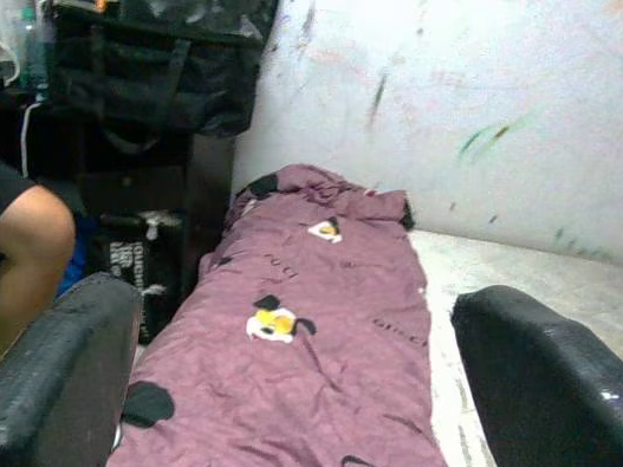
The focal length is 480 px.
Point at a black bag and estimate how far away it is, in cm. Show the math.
Position in the image: (173, 65)
Edges: (50, 68), (258, 68)
Size in pixels = 258 - 50 = 208 px
True size ≈ 48.0 cm
Distance from the camera = focal length · true size / size in pixels = 480 · 48.0 / 208 = 110.8 cm
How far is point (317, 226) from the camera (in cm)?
121.3
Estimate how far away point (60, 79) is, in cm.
110.5
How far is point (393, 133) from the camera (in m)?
1.38
